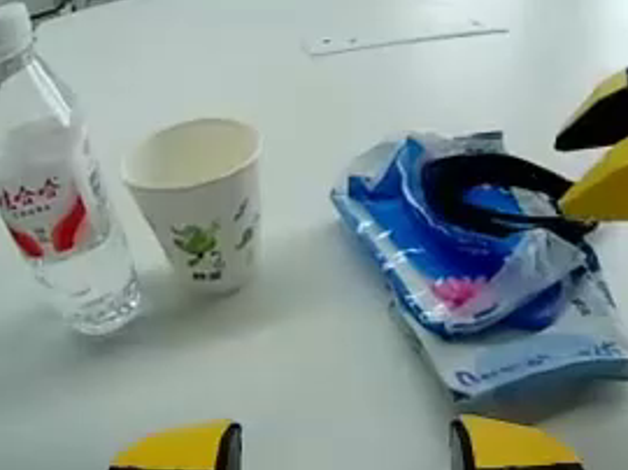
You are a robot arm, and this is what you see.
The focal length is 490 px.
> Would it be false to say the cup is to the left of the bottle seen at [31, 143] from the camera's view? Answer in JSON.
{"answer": "yes"}
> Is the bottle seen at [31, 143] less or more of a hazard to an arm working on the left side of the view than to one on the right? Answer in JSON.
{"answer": "more"}
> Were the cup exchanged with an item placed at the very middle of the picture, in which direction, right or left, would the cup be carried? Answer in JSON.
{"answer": "right"}
